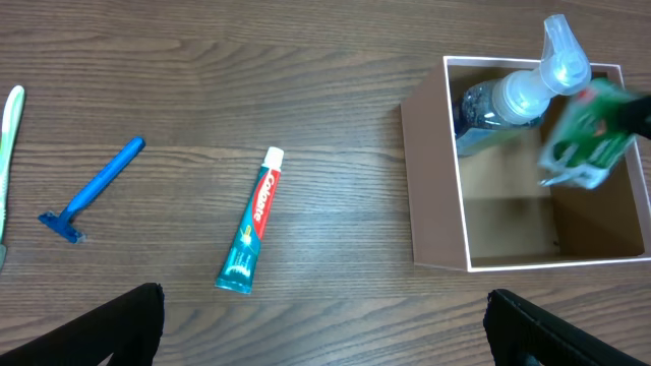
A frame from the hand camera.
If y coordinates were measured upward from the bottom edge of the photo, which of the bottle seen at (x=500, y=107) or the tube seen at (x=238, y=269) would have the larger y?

The bottle

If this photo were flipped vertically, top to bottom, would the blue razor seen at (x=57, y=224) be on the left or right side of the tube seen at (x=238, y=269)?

Left

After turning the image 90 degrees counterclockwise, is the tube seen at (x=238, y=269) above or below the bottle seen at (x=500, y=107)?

Below

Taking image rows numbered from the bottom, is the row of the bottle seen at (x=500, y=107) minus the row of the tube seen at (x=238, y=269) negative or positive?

Positive

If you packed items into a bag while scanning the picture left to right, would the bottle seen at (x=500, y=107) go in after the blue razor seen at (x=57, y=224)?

Yes

